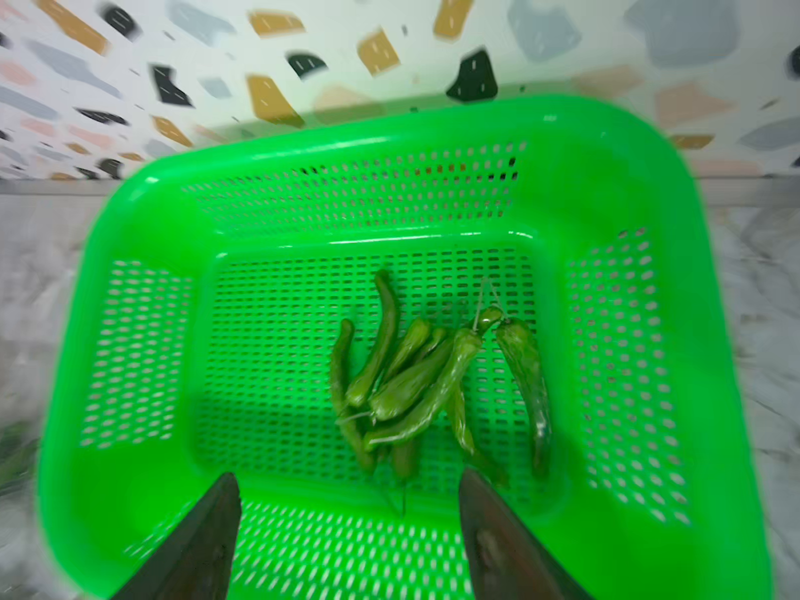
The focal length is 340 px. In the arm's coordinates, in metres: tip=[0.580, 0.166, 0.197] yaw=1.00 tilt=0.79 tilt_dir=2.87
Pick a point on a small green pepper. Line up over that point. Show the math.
Small green pepper: pixel (361, 386)
Going straight down, the gripper lands at: (411, 440)
Offset right in the picture ≈ -0.033 m
Offset up in the picture ≈ 0.033 m
Picture right, in the arm's axes = (cos(yaw), sin(yaw)) = (cos(1.00), sin(1.00)) = (0.540, 0.841)
Picture up, in the arm's axes = (-sin(yaw), cos(yaw)) = (-0.841, 0.540)
Move = offset right × picture right + offset up × picture up = -0.033 × (0.540, 0.841) + 0.033 × (-0.841, 0.540) = (-0.046, -0.010) m
Goal = tip + move = (0.580, 0.166) + (-0.046, -0.010) = (0.534, 0.156) m
Distance to move = √((-0.046)² + (-0.010)²) = 0.047 m
Lined up to begin with (within 0.02 m)? 0.047 ≥ 0.02, so no
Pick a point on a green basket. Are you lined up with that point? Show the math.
Green basket: pixel (541, 194)
Going straight down, the gripper lands at: (411, 440)
Offset right in the picture ≈ 0.094 m
Offset up in the picture ≈ 0.147 m
Picture right, in the arm's axes = (cos(yaw), sin(yaw)) = (cos(1.00), sin(1.00)) = (0.540, 0.841)
Picture up, in the arm's axes = (-sin(yaw), cos(yaw)) = (-0.841, 0.540)
Move = offset right × picture right + offset up × picture up = 0.094 × (0.540, 0.841) + 0.147 × (-0.841, 0.540) = (-0.073, 0.158) m
Goal = tip + move = (0.580, 0.166) + (-0.073, 0.158) = (0.507, 0.324) m
Distance to move = √((-0.073)² + 0.158²) = 0.174 m
Lined up (within 0.02 m)? 0.174 ≥ 0.02, so no
